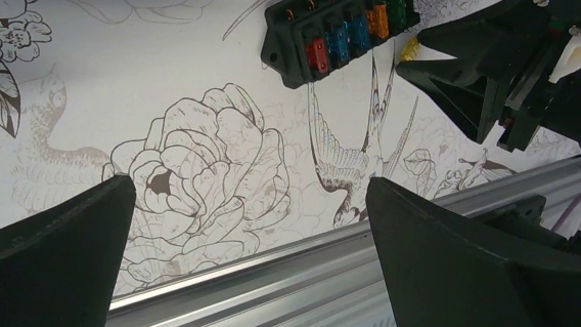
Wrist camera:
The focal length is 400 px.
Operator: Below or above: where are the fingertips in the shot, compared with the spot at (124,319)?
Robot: Above
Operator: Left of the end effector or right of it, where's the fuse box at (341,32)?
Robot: Right
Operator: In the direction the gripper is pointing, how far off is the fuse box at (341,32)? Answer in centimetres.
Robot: Roughly 10.4 centimeters
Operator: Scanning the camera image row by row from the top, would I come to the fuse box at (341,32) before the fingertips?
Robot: Yes
